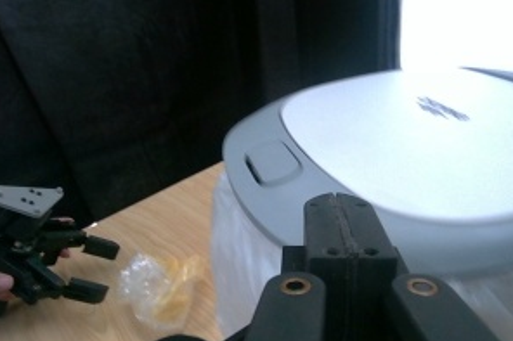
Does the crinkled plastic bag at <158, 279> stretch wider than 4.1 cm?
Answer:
yes
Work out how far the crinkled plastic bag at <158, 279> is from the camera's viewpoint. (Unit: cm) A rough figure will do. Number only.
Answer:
44
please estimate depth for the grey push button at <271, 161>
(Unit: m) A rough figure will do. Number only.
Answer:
0.18
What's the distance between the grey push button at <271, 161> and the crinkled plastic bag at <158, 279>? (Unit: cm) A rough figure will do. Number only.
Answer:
32
